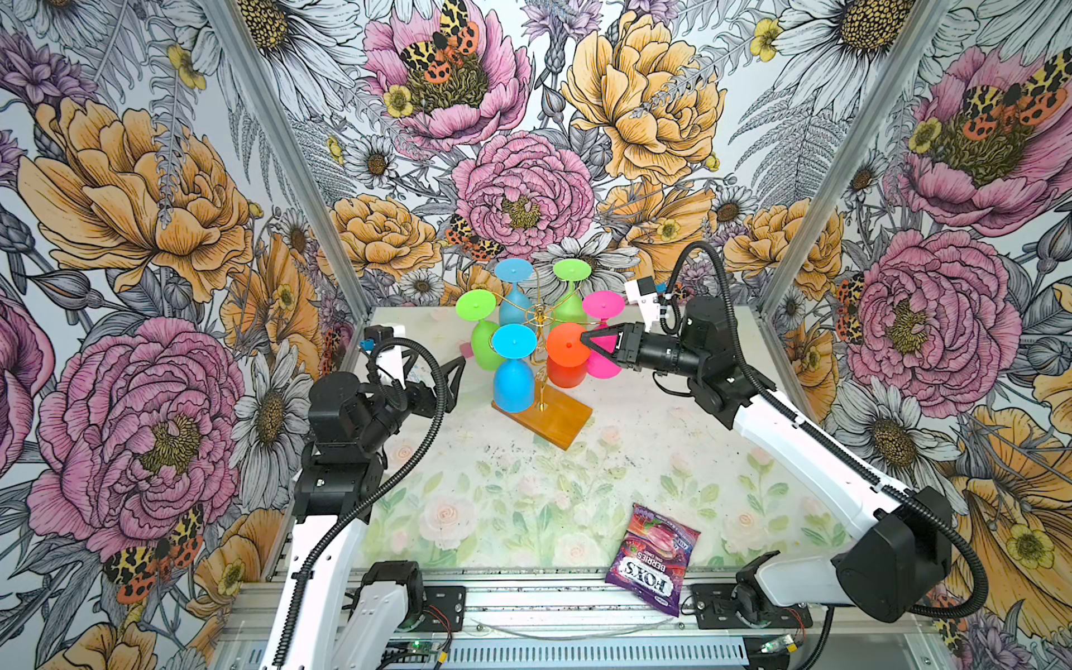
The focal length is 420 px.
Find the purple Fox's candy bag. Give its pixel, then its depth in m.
(652, 559), 0.789 m
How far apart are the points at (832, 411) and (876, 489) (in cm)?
66.8
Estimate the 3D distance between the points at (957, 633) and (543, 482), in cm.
74.6
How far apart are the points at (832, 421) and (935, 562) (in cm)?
64.3
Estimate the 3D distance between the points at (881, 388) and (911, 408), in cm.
7.6
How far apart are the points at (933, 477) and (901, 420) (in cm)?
11.2
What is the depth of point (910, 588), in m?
0.430
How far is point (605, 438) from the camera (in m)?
0.981
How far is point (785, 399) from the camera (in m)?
0.536
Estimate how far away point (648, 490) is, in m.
0.904
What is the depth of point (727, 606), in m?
0.752
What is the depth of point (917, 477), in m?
0.782
